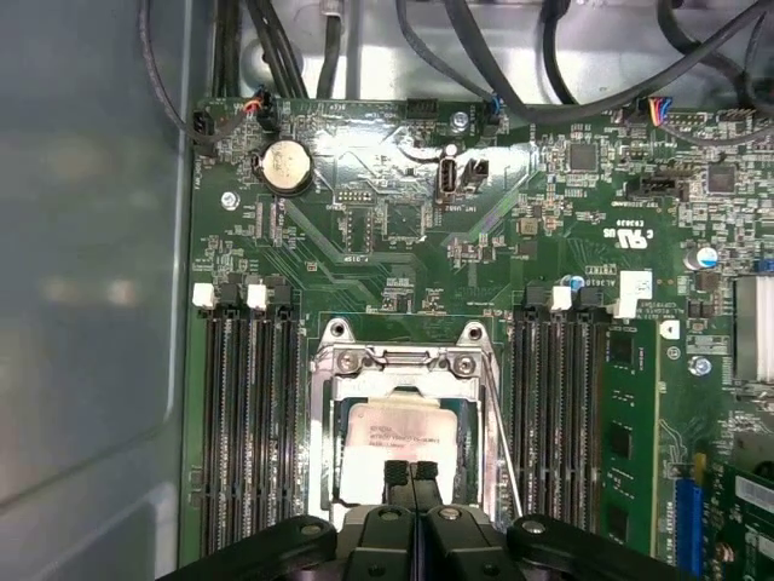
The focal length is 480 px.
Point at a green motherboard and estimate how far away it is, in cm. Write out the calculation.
Pixel: (569, 259)
Opposite edges: (188, 328), (740, 343)
Apparent span = sqrt((740 - 188)^2 + (343 - 328)^2) = 552 px
Real span ≈ 22.7 cm
Depth = focal length * real span / apparent span = 480 * 22.7 / 552 = 19.7 cm
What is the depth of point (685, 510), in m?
0.188
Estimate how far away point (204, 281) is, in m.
0.197
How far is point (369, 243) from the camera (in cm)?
19.8
